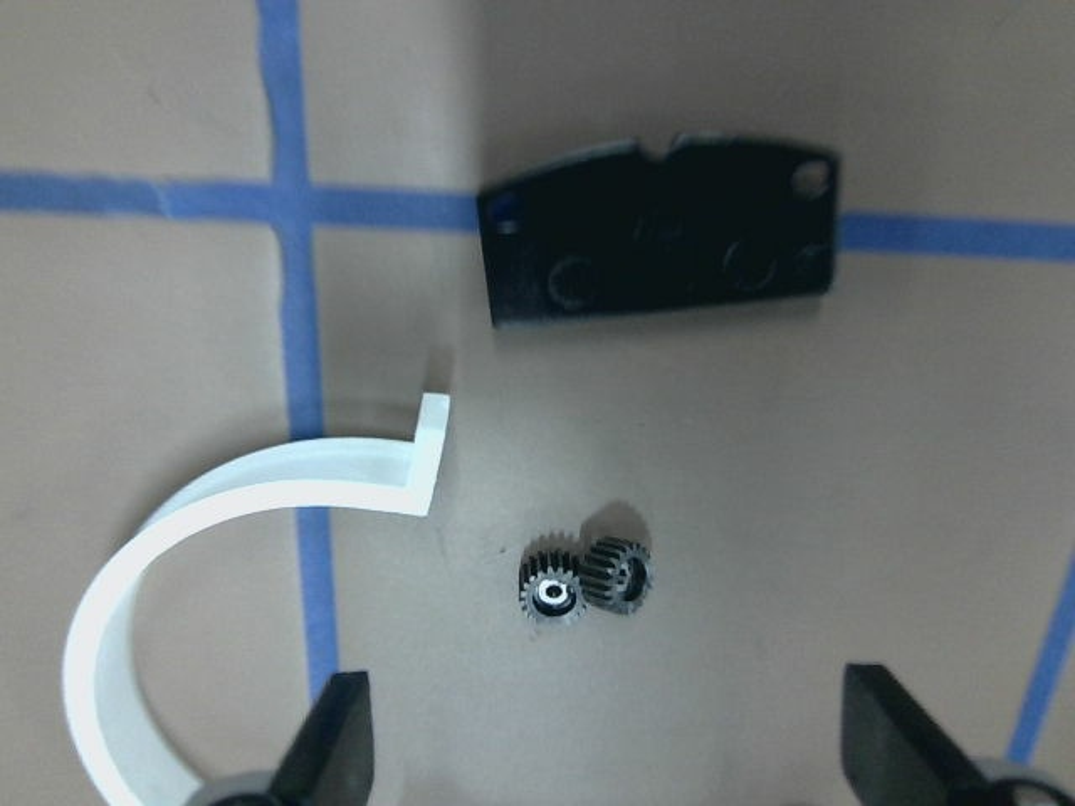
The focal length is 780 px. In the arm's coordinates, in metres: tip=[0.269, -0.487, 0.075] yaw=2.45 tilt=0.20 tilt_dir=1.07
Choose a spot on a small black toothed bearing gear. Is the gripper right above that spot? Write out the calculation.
Small black toothed bearing gear: at (613, 570)
Going straight down, the gripper lands at: (574, 520)
Error right in the picture ~ 0.010 m
Error up in the picture ~ -0.011 m
Picture right, in the arm's axes = (cos(yaw), sin(yaw)) = (cos(2.45), sin(2.45)) = (-0.770, 0.638)
Picture up, in the arm's axes = (-sin(yaw), cos(yaw)) = (-0.638, -0.770)
Move = error right * picture right + error up * picture up = 0.010 * (-0.770, 0.638) + (-0.011) * (-0.638, -0.770) = (-0.001, 0.015) m
New position = tip + move = (0.269, -0.487) + (-0.001, 0.015) = (0.268, -0.472) m
Length of the move = sqrt((-0.001)**2 + 0.015**2) = 0.015 m
Lined up (within 0.02 m)? 0.015 < 0.02, so yes
